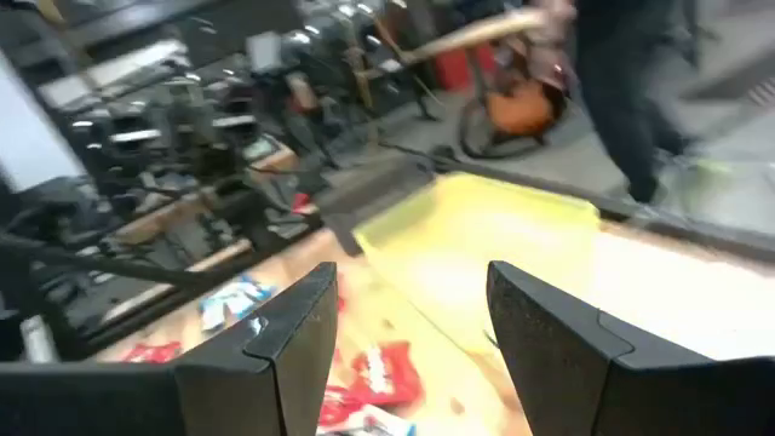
Looking at the image, the yellow bin at (472, 222) is positioned relative to the red packet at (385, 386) in this vertical direction: up.
the red packet is the destination; in depth from the camera, the yellow bin at (472, 222) goes closer
